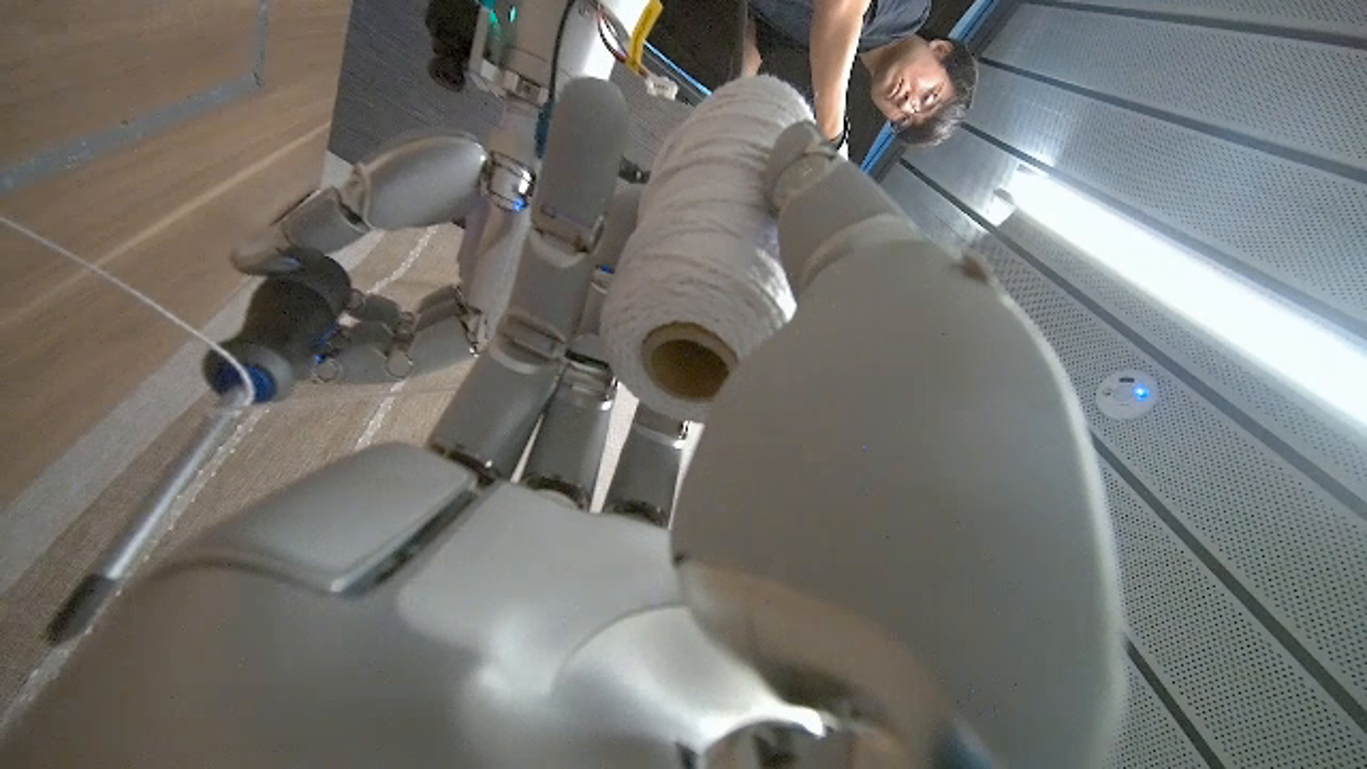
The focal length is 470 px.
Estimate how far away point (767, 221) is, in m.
0.109
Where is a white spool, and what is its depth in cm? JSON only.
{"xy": [699, 295], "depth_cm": 10.2}
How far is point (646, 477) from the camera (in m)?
0.127
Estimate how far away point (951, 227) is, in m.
1.393
